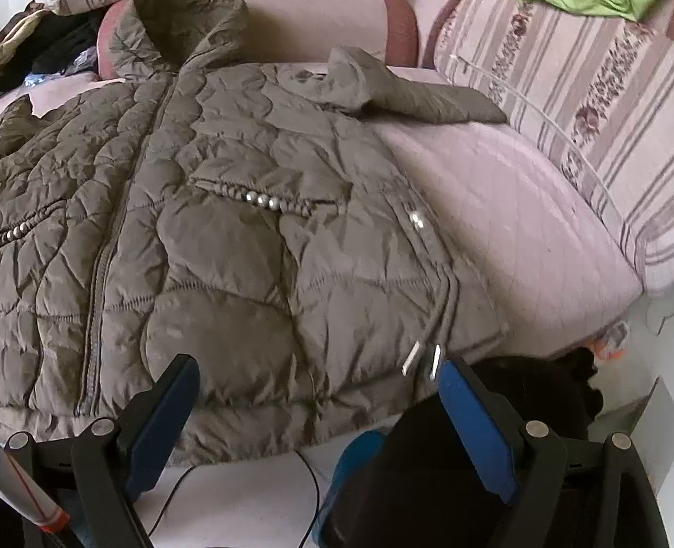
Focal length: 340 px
Behind the spot at pixel (184, 382), at a greater camera distance, sits the spot at pixel (265, 10), by 47 centimetres.
Comparing the spot at pixel (222, 356) and the spot at pixel (218, 489), the more distant object is the spot at pixel (218, 489).
The distance from the camera to the spot at pixel (59, 114) is 36 centimetres.
In this image, the depth of the spot at pixel (180, 461) is roughly 16 centimetres.
The spot at pixel (174, 224) is at a depth of 22 centimetres.
